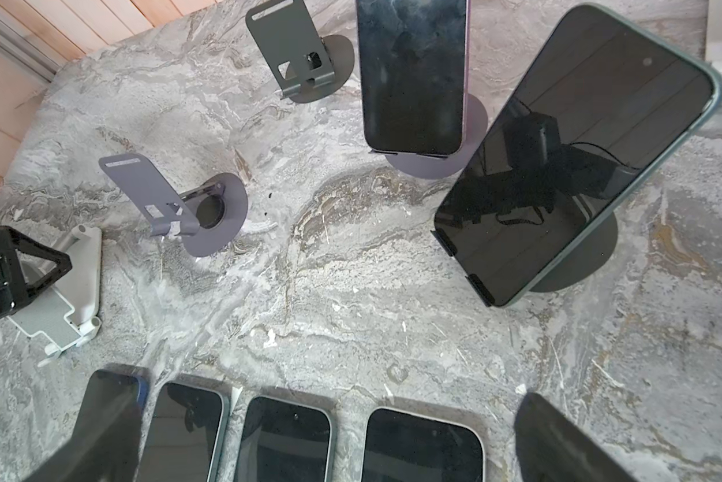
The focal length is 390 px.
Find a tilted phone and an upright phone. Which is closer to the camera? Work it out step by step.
Tilted phone: pixel (573, 155), depth ≈ 18.4 cm
Upright phone: pixel (411, 17), depth ≈ 23.7 cm
Compare the depths: 18.4 < 23.7
Closer: tilted phone
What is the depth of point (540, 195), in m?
0.199
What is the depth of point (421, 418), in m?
0.233
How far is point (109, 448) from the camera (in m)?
0.080
